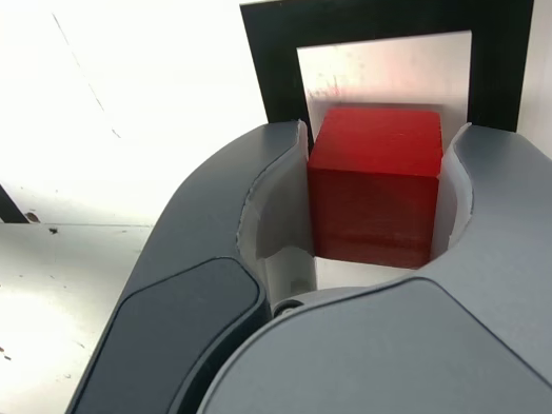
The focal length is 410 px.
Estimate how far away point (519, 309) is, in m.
0.058
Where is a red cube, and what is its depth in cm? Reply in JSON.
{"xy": [375, 185], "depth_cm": 11.6}
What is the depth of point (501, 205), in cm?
7.6
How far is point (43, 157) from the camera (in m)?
0.213
